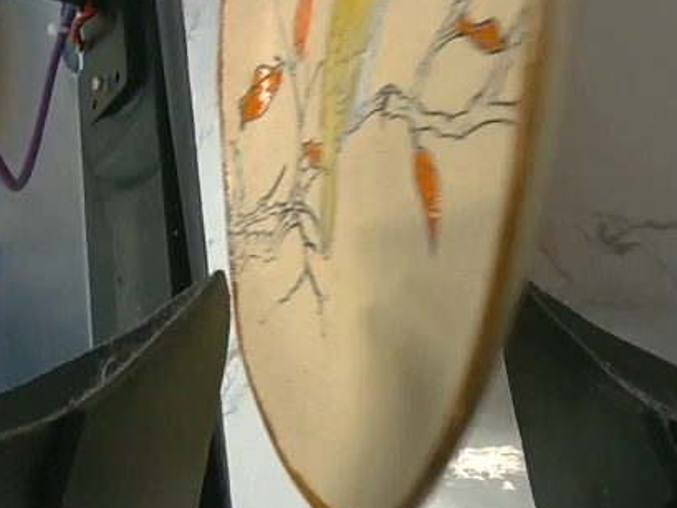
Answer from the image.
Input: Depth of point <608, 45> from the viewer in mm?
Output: 139 millimeters or so.
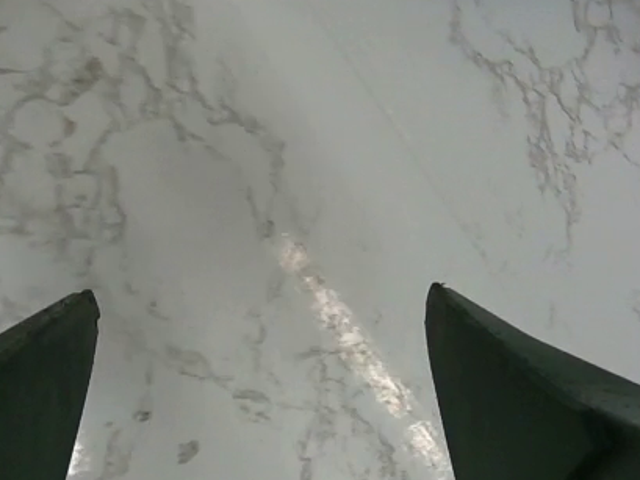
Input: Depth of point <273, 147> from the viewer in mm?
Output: 285 millimeters or so.
